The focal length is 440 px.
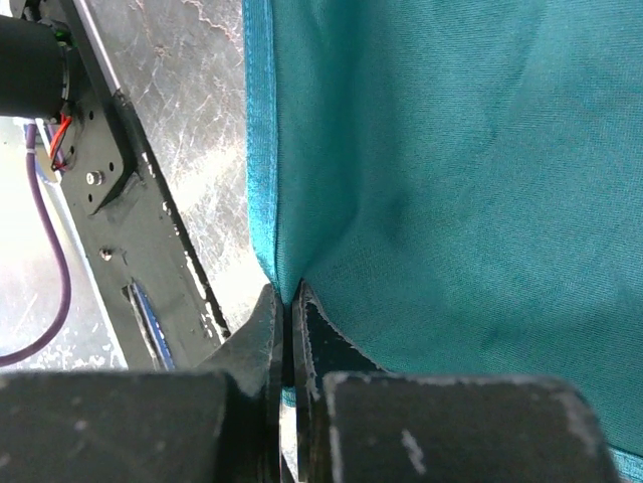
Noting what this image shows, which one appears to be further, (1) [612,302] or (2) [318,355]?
(1) [612,302]

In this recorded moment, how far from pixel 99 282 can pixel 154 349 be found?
7.8 centimetres

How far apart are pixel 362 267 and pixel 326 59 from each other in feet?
0.231

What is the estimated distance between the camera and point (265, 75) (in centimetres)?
12.9

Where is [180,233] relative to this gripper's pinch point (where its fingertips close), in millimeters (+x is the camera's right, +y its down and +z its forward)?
(-73, -22, 104)

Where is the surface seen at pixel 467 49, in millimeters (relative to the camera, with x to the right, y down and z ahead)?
(42, -56, 129)

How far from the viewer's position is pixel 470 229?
0.139m

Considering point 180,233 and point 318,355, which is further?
point 180,233

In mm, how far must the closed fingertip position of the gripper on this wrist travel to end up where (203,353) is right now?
132

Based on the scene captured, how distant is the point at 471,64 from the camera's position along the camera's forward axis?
0.424 ft

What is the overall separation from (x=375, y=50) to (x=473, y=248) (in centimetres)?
7.2

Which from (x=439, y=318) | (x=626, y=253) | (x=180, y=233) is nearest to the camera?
(x=626, y=253)

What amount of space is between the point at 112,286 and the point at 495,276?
26.8 cm

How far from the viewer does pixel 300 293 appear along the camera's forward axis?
13.1 centimetres

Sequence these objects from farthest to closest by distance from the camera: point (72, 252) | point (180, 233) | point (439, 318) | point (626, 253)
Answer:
point (72, 252) > point (180, 233) > point (439, 318) > point (626, 253)

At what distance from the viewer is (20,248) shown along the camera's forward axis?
0.418m

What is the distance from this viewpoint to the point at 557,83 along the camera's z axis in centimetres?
12.0

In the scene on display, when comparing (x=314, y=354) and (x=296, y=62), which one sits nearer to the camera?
(x=314, y=354)

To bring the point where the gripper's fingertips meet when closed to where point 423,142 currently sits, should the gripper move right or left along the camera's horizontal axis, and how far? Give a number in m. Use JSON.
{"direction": "right", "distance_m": 0.043}

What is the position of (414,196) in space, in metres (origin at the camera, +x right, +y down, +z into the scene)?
(0.030, -0.015, 0.146)

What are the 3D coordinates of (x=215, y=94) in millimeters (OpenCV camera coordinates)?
(-54, -75, 218)

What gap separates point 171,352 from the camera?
0.907 ft

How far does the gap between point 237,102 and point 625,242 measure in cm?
16.6

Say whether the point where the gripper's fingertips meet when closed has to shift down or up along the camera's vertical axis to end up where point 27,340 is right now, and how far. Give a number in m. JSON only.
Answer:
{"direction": "down", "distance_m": 0.089}

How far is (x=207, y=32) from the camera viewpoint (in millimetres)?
216

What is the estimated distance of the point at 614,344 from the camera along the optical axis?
12.4cm

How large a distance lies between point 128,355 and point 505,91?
29.3 cm
